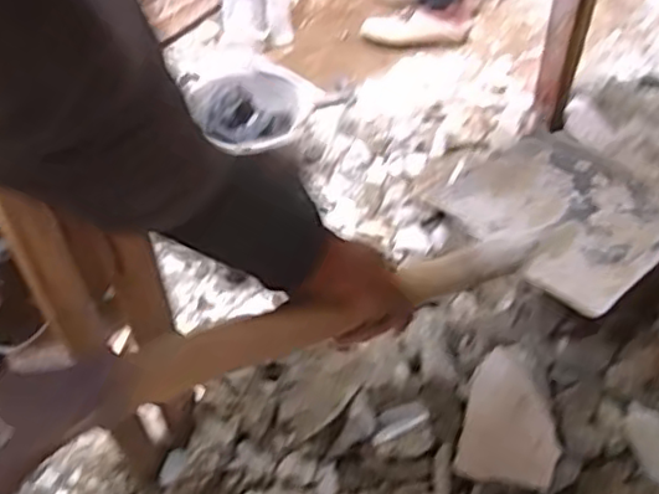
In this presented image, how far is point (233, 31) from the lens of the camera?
1.74 meters

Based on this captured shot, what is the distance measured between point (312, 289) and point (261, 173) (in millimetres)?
92

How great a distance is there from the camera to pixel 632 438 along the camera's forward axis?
93.7 cm

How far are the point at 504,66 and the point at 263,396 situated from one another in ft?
3.41

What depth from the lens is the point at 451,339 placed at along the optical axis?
3.537 feet

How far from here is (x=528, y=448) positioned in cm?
92.8

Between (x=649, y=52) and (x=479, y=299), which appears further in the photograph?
(x=649, y=52)

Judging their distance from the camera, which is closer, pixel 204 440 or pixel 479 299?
pixel 204 440

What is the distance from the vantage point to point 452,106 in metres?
1.55

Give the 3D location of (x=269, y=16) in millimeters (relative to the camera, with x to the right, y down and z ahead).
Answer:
(-145, -560, 1772)

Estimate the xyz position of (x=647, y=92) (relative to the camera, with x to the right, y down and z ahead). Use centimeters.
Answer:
(64.7, -31.4, 146.9)

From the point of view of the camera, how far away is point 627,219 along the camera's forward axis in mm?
896

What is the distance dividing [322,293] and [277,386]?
563mm

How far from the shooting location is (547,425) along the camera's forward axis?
919mm

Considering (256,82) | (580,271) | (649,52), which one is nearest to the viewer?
(580,271)

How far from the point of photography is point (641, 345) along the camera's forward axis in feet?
3.25

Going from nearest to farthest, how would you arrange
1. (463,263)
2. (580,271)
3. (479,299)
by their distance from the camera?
(463,263)
(580,271)
(479,299)

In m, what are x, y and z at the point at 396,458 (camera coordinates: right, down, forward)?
(0.091, 0.281, 1.029)

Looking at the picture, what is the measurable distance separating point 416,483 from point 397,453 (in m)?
0.04

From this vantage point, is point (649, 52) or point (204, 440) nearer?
point (204, 440)

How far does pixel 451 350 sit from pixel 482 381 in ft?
0.41

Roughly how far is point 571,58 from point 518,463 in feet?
2.81

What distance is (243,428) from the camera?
3.492 feet
